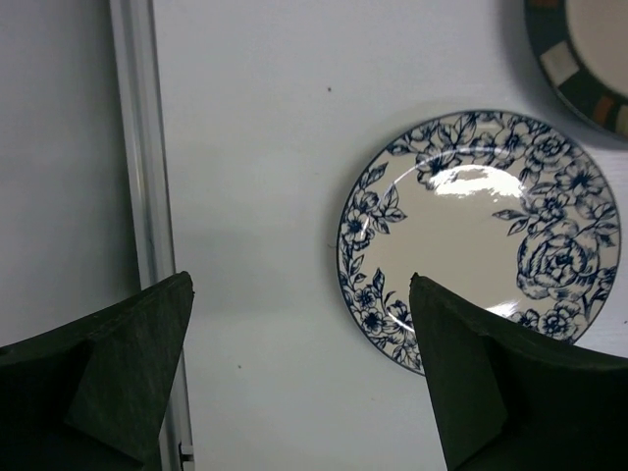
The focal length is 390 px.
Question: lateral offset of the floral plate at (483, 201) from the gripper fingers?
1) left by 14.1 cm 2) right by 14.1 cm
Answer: 2

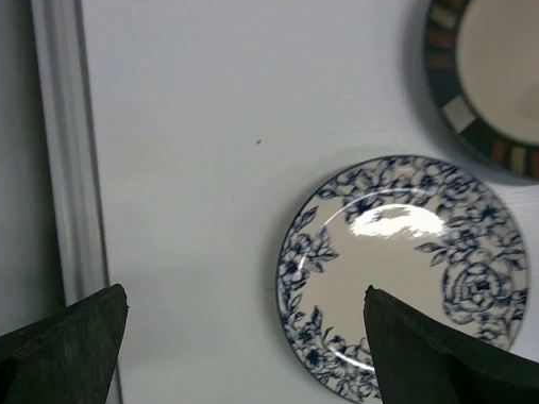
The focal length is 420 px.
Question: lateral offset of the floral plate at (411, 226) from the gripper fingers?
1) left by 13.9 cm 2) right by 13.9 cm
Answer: 2

